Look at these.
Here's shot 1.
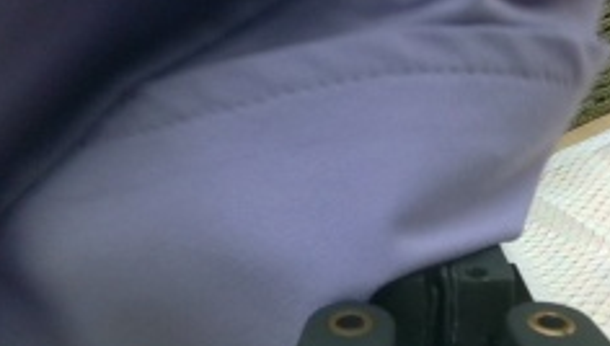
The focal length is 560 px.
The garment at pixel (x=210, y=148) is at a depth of 10 cm.
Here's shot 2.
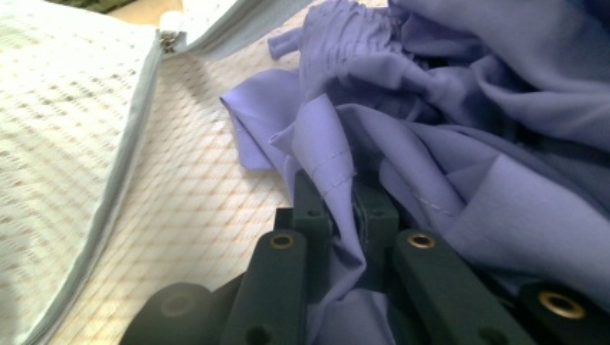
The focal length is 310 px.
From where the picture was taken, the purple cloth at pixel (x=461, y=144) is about 8 cm away.
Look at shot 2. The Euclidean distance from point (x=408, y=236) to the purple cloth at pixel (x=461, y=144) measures 3 cm.
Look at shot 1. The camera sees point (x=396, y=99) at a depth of 9 cm.
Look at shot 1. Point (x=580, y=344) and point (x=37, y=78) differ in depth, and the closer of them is point (x=580, y=344).
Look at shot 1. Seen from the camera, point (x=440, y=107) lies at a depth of 9 cm.
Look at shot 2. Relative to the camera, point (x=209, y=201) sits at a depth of 12 cm.
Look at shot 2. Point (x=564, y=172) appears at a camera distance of 8 cm.
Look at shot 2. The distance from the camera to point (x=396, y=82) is 9 cm.
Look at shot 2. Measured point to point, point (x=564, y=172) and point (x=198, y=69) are 15 cm apart.
